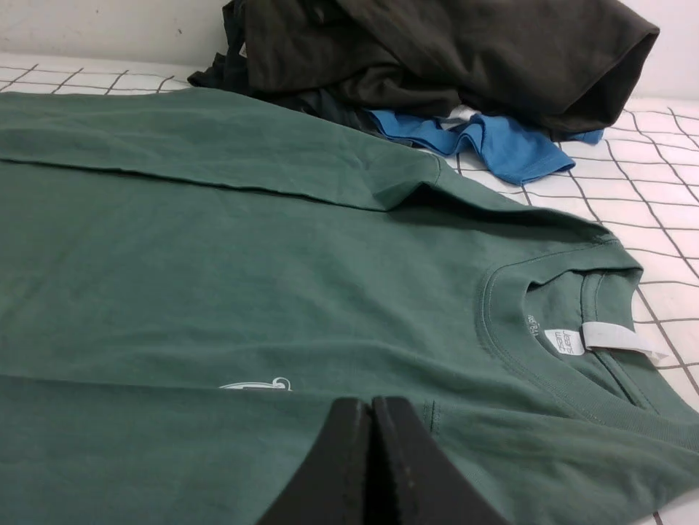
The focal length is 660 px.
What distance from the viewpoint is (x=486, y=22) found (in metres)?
0.56

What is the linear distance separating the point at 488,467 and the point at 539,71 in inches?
14.98

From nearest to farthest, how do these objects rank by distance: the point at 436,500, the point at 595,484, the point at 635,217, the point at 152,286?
1. the point at 436,500
2. the point at 595,484
3. the point at 152,286
4. the point at 635,217

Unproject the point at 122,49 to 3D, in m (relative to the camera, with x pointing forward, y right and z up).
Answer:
(0.729, -0.247, 0.232)

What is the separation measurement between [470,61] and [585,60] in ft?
0.31

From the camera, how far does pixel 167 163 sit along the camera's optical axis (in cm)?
49.9

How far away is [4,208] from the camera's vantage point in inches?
17.01

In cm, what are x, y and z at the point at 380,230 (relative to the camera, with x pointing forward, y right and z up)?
(45.3, 2.1, 2.2)

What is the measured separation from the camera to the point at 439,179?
1.564 feet

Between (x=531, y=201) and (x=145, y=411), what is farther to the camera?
(x=531, y=201)

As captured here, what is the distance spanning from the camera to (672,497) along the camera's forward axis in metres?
0.28

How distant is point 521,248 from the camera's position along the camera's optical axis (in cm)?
44.2

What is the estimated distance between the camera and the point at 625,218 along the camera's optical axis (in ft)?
1.66

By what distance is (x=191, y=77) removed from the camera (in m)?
0.68

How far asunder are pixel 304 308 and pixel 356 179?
164 millimetres

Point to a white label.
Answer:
[620,339]

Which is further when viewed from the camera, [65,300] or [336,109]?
[336,109]

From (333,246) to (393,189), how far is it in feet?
0.25
